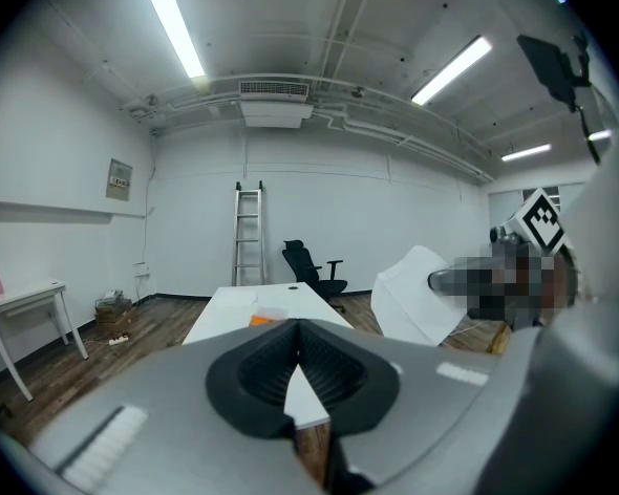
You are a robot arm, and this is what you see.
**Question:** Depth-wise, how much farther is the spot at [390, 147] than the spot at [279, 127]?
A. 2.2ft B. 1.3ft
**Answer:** B.

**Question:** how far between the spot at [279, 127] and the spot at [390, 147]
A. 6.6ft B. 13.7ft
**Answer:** A.

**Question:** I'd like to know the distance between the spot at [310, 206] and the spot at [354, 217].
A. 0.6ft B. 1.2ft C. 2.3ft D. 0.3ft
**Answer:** C.

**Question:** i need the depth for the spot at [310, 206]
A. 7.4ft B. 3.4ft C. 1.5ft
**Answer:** A.

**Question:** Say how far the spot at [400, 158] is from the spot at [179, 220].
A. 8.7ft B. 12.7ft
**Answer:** B.

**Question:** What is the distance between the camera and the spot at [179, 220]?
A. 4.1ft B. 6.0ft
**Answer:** B.

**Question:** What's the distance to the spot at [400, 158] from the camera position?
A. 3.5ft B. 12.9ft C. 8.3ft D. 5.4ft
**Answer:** C.

